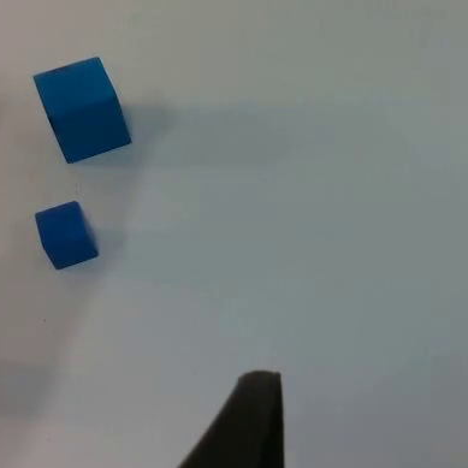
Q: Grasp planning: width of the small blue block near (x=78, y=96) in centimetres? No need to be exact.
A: about 5 centimeters
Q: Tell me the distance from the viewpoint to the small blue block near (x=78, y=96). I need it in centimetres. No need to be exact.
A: about 52 centimeters
